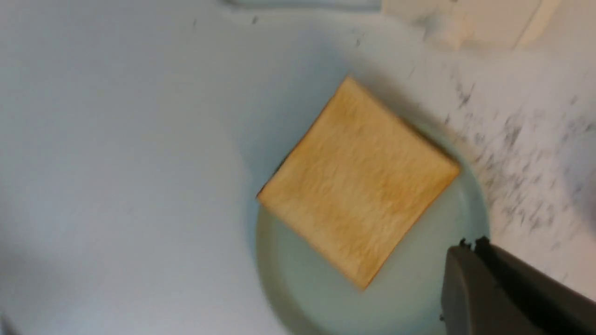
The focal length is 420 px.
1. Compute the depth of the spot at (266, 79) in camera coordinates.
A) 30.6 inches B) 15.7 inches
B)
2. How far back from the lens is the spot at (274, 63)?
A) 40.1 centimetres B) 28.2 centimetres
A)
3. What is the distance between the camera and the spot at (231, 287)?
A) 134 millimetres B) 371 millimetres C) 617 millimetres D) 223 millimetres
B)
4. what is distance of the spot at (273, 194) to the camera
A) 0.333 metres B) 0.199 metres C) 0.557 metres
A)
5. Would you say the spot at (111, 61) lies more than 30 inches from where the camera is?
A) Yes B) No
B)
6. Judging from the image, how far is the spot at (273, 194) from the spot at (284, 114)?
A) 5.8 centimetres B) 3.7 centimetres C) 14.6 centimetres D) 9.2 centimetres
D)
